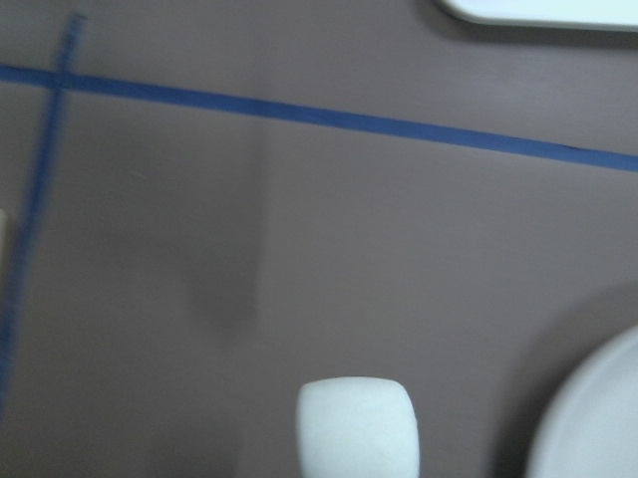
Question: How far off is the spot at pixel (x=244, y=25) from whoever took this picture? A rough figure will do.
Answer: 10 inches

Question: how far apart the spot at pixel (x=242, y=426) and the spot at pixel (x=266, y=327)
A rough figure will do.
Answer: 2 inches

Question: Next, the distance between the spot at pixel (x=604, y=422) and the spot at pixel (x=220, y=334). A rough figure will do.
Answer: 9 inches

